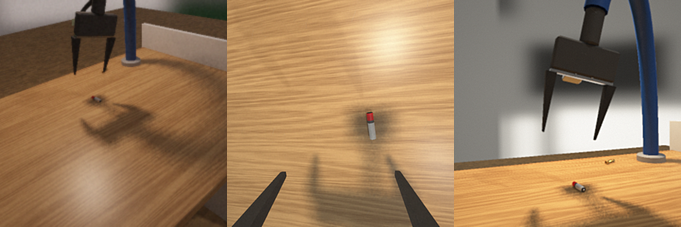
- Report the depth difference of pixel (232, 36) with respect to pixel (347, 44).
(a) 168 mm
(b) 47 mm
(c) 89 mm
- (b) 47 mm
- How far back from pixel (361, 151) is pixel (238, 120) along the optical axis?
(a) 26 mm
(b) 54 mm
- (b) 54 mm
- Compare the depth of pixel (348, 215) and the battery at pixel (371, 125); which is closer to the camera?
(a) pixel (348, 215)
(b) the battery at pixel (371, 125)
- (b) the battery at pixel (371, 125)
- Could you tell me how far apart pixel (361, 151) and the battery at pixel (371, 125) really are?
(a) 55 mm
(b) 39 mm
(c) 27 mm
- (a) 55 mm
